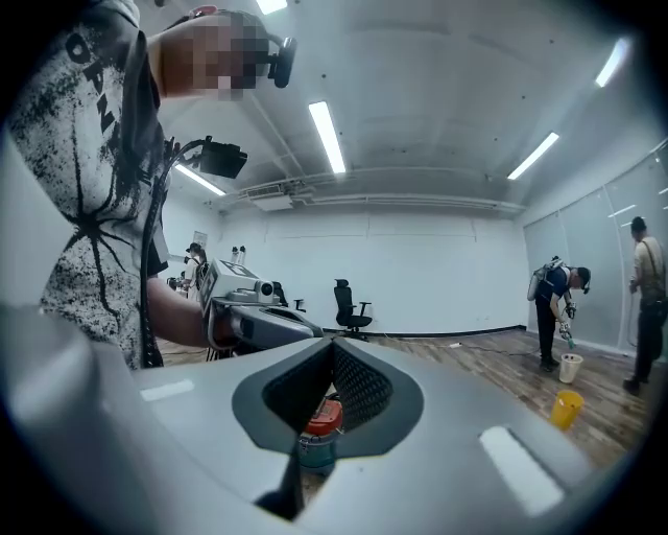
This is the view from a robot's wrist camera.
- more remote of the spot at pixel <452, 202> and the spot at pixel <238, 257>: The spot at pixel <238, 257>.
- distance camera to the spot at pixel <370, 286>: 3.21 m.
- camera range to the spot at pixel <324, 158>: 2.94 m.
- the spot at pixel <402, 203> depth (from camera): 2.92 m.
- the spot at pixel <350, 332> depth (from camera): 3.03 m.
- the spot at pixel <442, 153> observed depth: 2.48 m.
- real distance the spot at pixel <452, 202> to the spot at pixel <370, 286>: 2.45 m.
